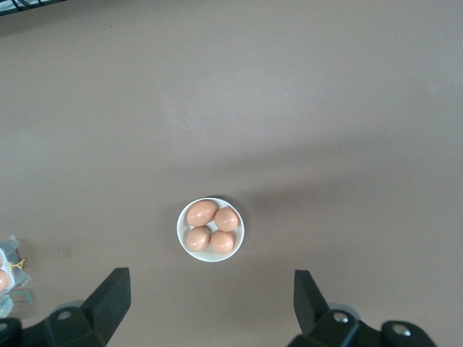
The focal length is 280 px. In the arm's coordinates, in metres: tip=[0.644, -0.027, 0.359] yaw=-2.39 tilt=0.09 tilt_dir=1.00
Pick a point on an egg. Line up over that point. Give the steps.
Egg: pixel (201, 212)
Spot straight below the gripper: (242, 180)
Error right in the picture ≈ -0.071 m
Error up in the picture ≈ -0.053 m
Picture right, in the arm's axes = (cos(yaw), sin(yaw)) = (cos(-2.39), sin(-2.39)) = (-0.731, -0.683)
Picture up, in the arm's axes = (-sin(yaw), cos(yaw)) = (0.683, -0.731)
Move = error right * picture right + error up * picture up = -0.071 * (-0.731, -0.683) + (-0.053) * (0.683, -0.731) = (0.016, 0.087) m
Target = tip + move = (0.644, -0.027) + (0.016, 0.087) = (0.660, 0.060) m
Length of the move = sqrt(0.016^2 + 0.087^2) = 0.088 m
Already lined up (within 0.02 m)? 0.088 >= 0.02, so no
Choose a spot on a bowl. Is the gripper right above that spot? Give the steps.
Bowl: pixel (207, 256)
Spot straight below the gripper: (242, 180)
Error right in the picture ≈ -0.063 m
Error up in the picture ≈ -0.134 m
Picture right, in the arm's axes = (cos(yaw), sin(yaw)) = (cos(-2.39), sin(-2.39)) = (-0.731, -0.683)
Picture up, in the arm's axes = (-sin(yaw), cos(yaw)) = (0.683, -0.731)
Move = error right * picture right + error up * picture up = -0.063 * (-0.731, -0.683) + (-0.134) * (0.683, -0.731) = (-0.045, 0.141) m
Target = tip + move = (0.644, -0.027) + (-0.045, 0.141) = (0.599, 0.114) m
Length of the move = sqrt((-0.045)^2 + 0.141^2) = 0.148 m
Lined up (within 0.02 m)? 0.148 >= 0.02, so no
